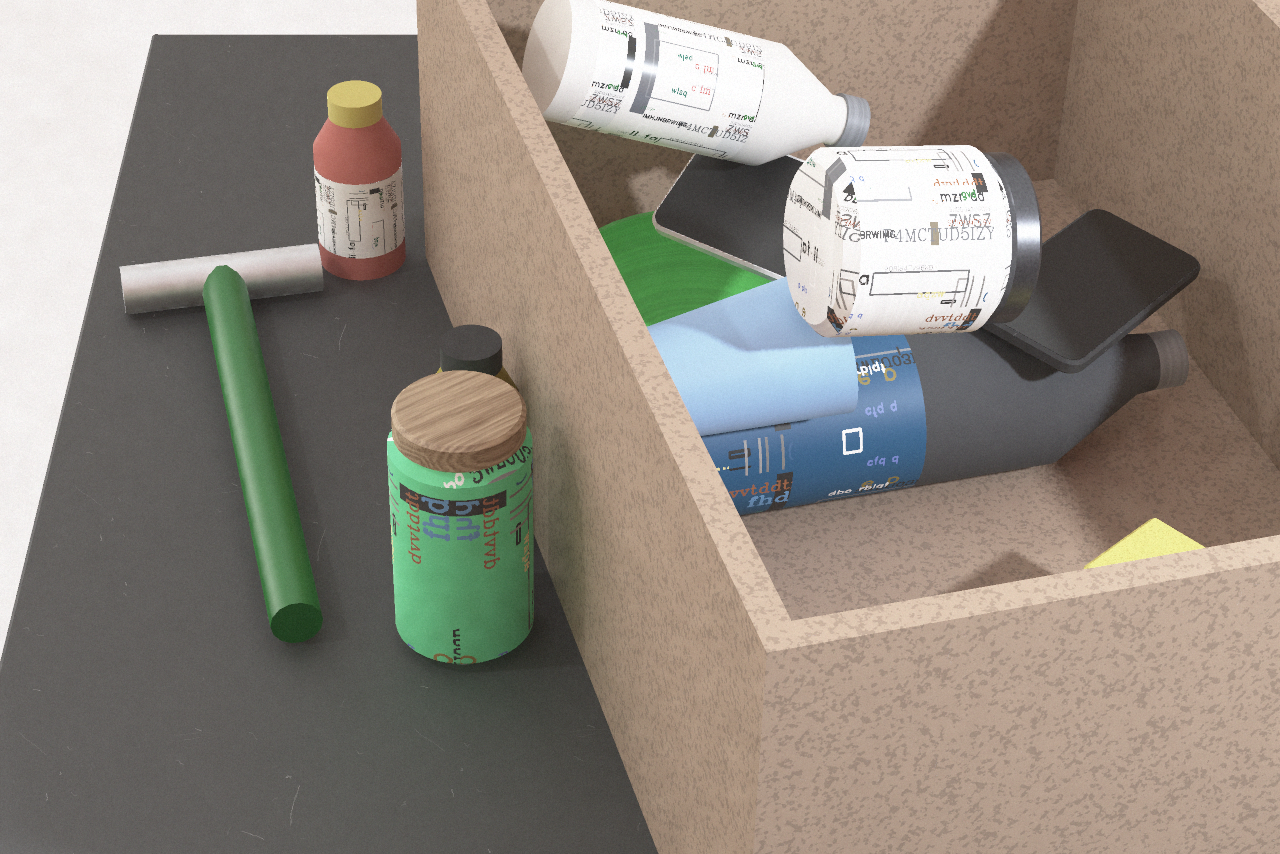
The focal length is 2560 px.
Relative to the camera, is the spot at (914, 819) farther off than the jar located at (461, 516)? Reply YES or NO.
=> NO
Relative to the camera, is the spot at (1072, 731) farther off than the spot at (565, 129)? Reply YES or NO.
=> NO
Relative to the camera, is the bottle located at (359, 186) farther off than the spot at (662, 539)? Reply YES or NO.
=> YES
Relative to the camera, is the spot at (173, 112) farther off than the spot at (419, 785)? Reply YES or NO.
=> YES
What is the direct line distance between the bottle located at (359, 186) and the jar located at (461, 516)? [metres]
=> Close to 0.337 m.
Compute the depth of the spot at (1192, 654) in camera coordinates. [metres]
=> 0.954 m from the camera.
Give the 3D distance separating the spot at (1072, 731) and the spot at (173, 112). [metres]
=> Approximately 0.848 m.
